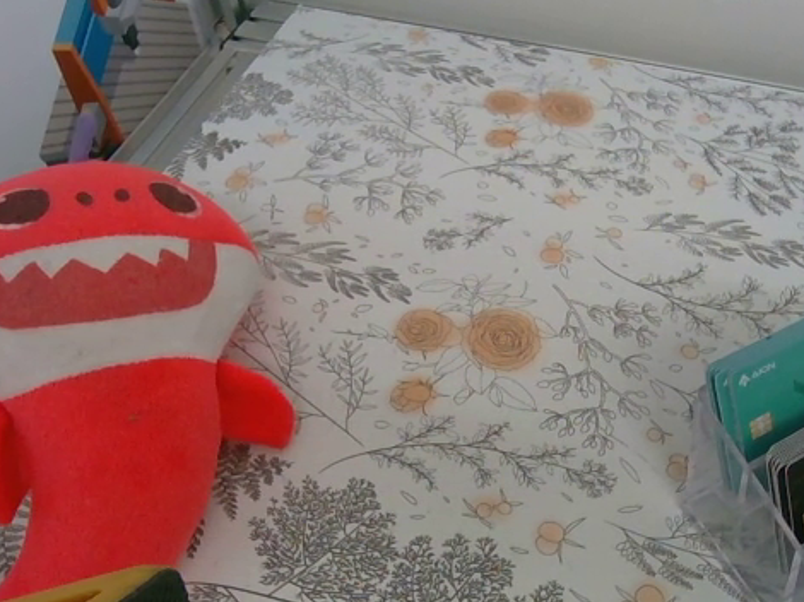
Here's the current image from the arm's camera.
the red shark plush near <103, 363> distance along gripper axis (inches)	5.8
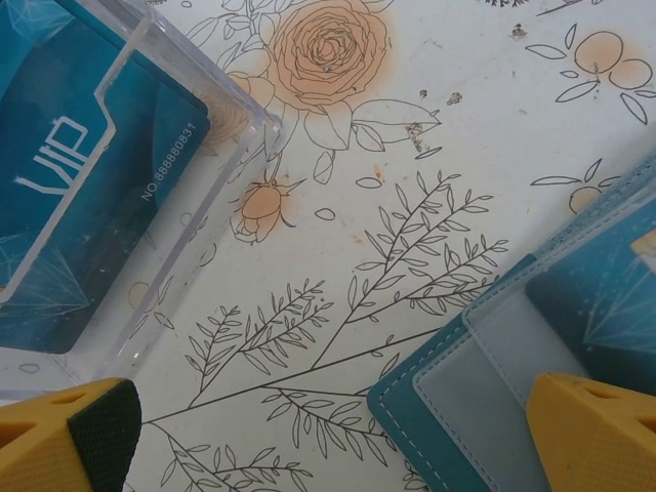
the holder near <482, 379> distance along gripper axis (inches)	0.2
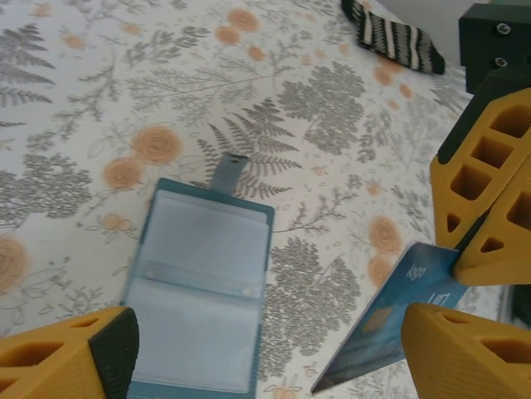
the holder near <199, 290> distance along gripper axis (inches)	4.7
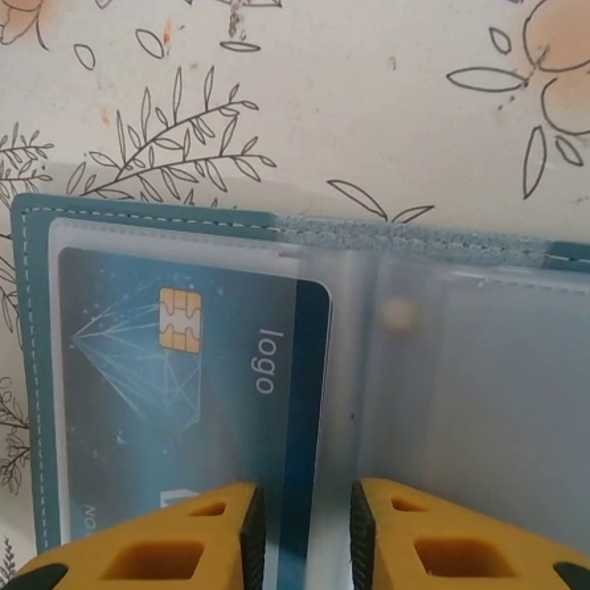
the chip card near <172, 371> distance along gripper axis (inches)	0.6
